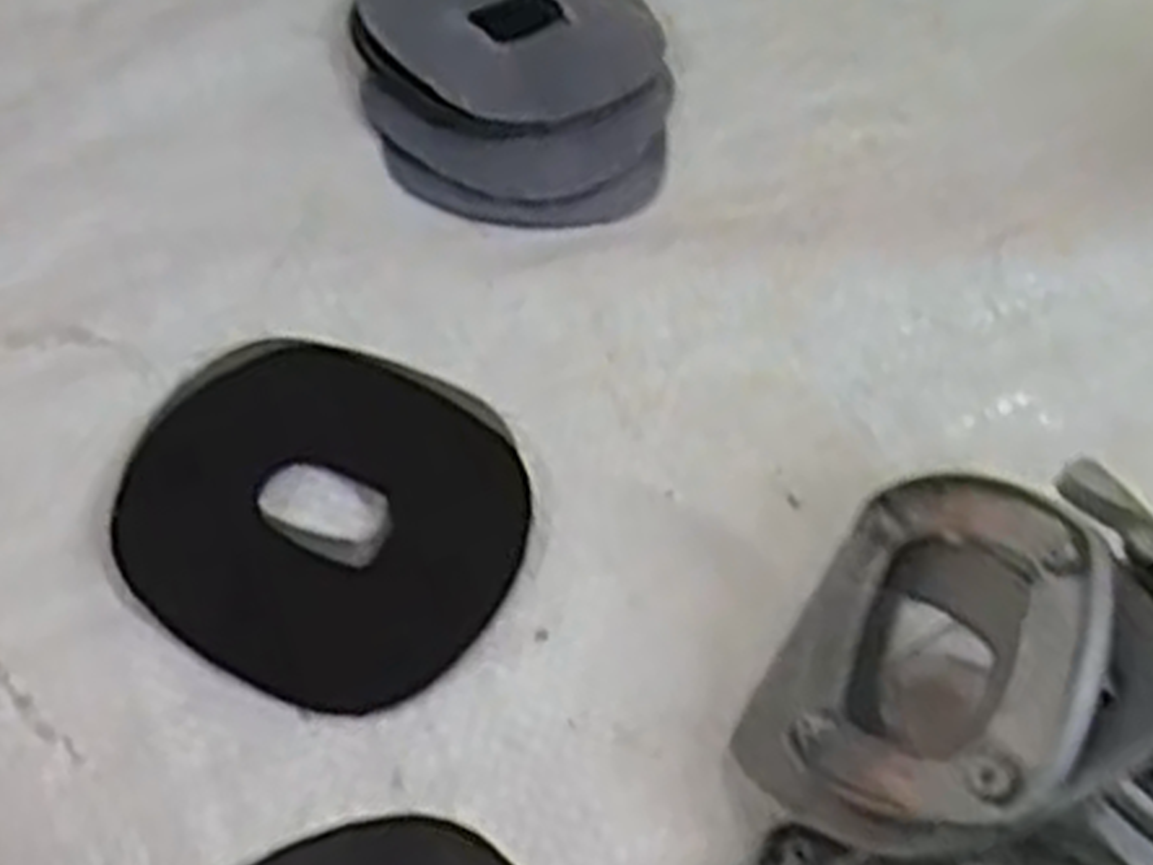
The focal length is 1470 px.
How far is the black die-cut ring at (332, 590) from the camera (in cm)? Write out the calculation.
Endpoints: (110, 527), (531, 527)
Physical size ~ 9.0 cm
Size in the image = 531 - 110 = 421 px
Depth = focal length * physical size / size in the image = 1470 * 9.0 / 421 = 31.4 cm
